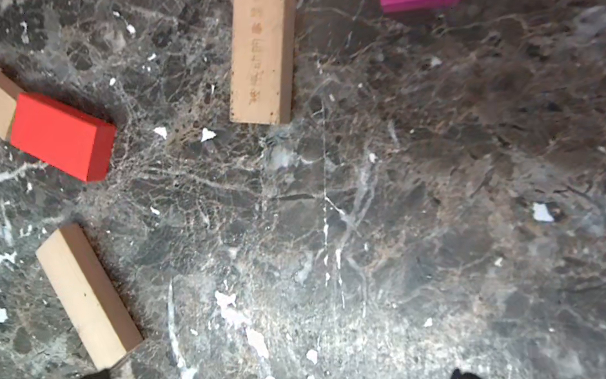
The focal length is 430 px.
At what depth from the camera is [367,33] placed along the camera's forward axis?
0.607 feet

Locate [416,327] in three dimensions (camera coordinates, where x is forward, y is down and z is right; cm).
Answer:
(19.6, 5.4, 4.8)

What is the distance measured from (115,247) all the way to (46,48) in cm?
11.7

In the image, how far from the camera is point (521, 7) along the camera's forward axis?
0.166 metres

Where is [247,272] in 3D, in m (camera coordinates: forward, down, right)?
(0.219, 0.038, -0.028)

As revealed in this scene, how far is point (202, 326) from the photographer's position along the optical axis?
9.11 inches

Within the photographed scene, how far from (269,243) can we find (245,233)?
1.3cm

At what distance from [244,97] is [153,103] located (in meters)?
0.062

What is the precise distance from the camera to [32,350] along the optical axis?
27.5 centimetres

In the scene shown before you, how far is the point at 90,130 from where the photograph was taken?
22.0 cm

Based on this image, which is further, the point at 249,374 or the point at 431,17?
the point at 249,374

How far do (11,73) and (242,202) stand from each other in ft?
0.565

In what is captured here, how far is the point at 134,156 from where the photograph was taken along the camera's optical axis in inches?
9.10

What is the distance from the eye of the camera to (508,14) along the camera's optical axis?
0.549 ft

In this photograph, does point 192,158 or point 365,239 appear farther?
point 192,158

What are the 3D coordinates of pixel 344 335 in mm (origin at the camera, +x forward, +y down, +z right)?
(207, 61, 18)

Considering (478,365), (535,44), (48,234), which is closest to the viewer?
(535,44)

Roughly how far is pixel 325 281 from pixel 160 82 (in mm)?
126

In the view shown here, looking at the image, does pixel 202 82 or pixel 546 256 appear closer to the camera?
pixel 546 256

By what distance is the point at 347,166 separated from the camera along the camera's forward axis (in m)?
0.196

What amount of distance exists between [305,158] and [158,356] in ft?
0.439

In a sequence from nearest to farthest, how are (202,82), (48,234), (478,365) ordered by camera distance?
(478,365)
(202,82)
(48,234)

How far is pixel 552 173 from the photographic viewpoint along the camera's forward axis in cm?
17.1
